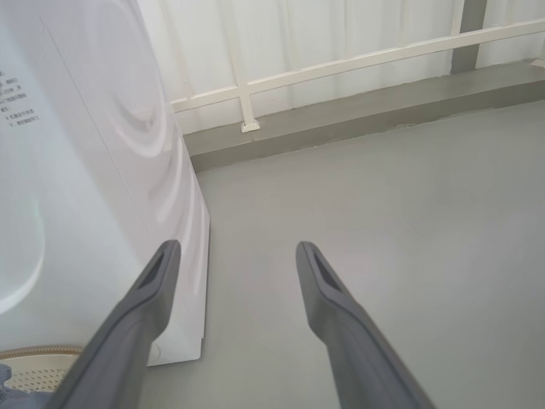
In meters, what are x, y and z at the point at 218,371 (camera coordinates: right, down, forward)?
(-0.096, 0.300, 0.498)

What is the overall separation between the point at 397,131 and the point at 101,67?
3.403 feet

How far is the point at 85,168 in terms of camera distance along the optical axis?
0.273 m

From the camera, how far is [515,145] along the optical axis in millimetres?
946

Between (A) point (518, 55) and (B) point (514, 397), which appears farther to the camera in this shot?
(A) point (518, 55)

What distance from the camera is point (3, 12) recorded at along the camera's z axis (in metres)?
0.201

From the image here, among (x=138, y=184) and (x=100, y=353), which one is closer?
(x=100, y=353)

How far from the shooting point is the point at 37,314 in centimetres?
37.3

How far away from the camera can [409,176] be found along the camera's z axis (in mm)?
906

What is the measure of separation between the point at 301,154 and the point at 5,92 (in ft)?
3.179

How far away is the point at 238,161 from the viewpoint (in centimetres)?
116.5

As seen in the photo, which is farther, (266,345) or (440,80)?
(440,80)

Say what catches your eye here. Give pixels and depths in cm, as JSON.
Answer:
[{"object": "white railing", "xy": [355, 65], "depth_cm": 117.6}]

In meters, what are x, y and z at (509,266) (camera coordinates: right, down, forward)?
(0.450, 0.121, 0.609)

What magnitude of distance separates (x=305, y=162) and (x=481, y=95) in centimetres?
65.5

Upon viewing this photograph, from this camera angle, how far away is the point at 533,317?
0.518 meters

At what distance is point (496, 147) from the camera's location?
953mm

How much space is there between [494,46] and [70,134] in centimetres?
157.2
